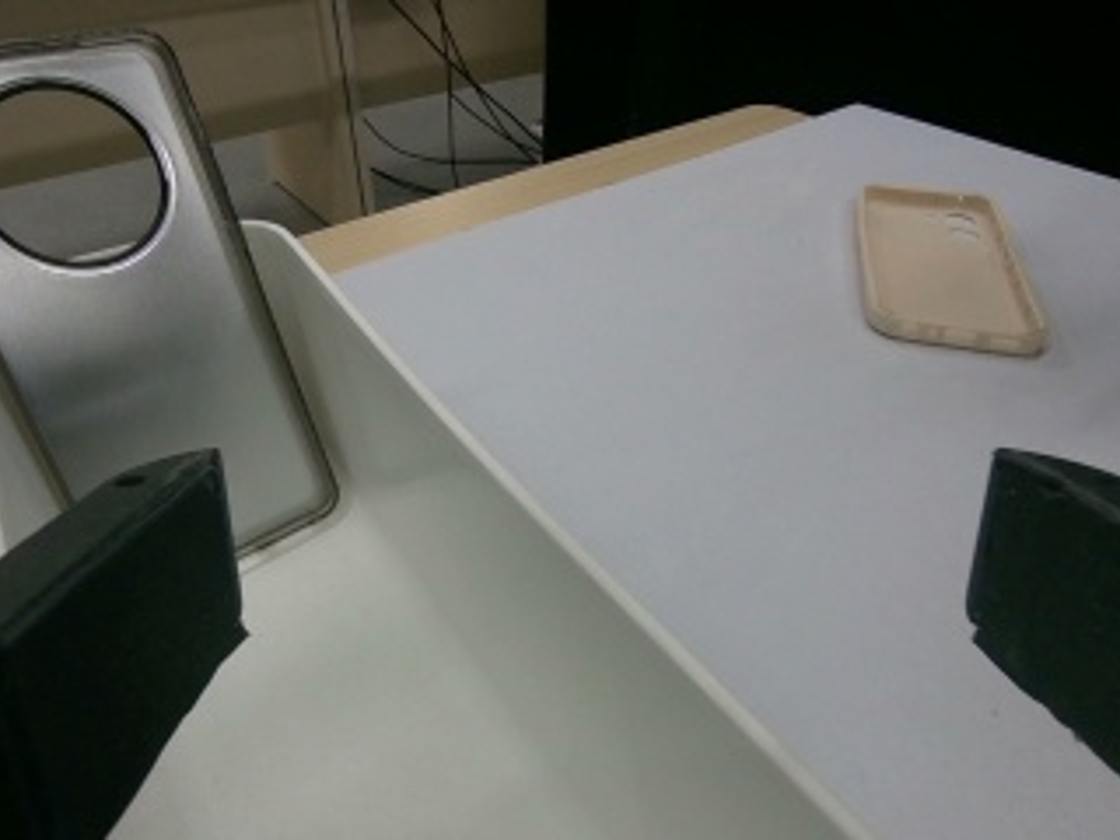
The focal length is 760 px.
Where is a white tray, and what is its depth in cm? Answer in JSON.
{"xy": [456, 694], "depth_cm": 22.3}
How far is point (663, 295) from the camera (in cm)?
40.3
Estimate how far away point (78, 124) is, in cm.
141.0
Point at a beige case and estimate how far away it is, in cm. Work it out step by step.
Pixel: (946, 288)
Edge pixels: (864, 262), (1024, 277)
Apparent span = √((1024 − 864)² + (277 − 262)²) = 161 px
True span ≈ 8.3 cm
Distance = focal length × true span ÷ apparent span = 760 × 8.3 ÷ 161 = 39.2 cm
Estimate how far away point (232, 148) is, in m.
2.35
